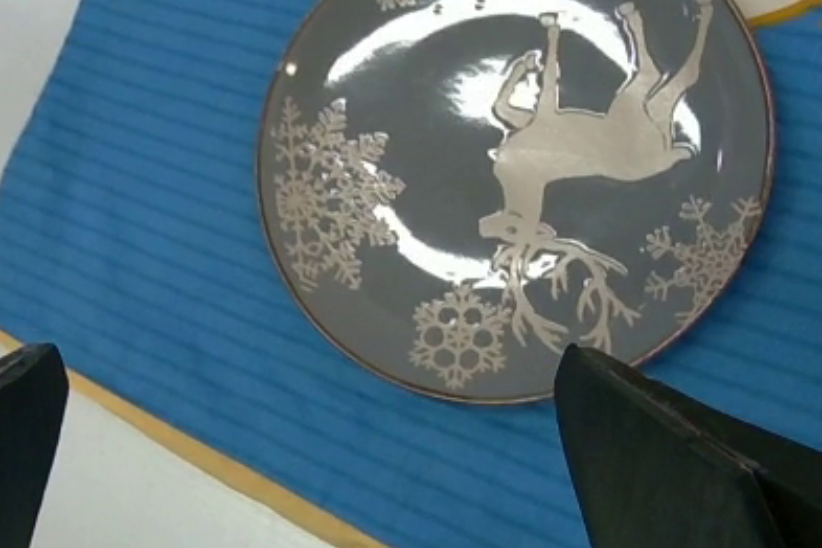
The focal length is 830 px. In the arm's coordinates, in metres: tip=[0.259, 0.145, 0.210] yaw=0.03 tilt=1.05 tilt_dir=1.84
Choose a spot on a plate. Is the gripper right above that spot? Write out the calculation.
Plate: at (519, 149)
Going straight down, the gripper lands at: (504, 363)
Gap right in the image ~ 0.009 m
Gap up in the image ~ 0.090 m
Image right, in the arm's axes = (cos(yaw), sin(yaw)) = (cos(0.03), sin(0.03)) = (1.000, 0.030)
Image up, in the arm's axes = (-sin(yaw), cos(yaw)) = (-0.030, 1.000)
Move = gap right * image right + gap up * image up = 0.009 * (1.000, 0.030) + 0.090 * (-0.030, 1.000) = (0.006, 0.090) m
Target = tip + move = (0.259, 0.145) + (0.006, 0.090) = (0.265, 0.235) m
Length of the move = sqrt(0.006**2 + 0.090**2) = 0.090 m
Lined up (within 0.02 m)? 0.090 >= 0.02, so no
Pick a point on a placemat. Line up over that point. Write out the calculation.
Placemat: at (168, 122)
Going straight down, the gripper lands at: (504, 363)
Gap right in the image ~ -0.170 m
Gap up in the image ~ 0.125 m
Image right, in the arm's axes = (cos(yaw), sin(yaw)) = (cos(0.03), sin(0.03)) = (1.000, 0.030)
Image up, in the arm's axes = (-sin(yaw), cos(yaw)) = (-0.030, 1.000)
Move = gap right * image right + gap up * image up = -0.170 * (1.000, 0.030) + 0.125 * (-0.030, 1.000) = (-0.174, 0.120) m
Target = tip + move = (0.259, 0.145) + (-0.174, 0.120) = (0.085, 0.265) m
Length of the move = sqrt((-0.174)**2 + 0.120**2) = 0.211 m
Lined up before moving (within 0.02 m)? 0.211 >= 0.02, so no
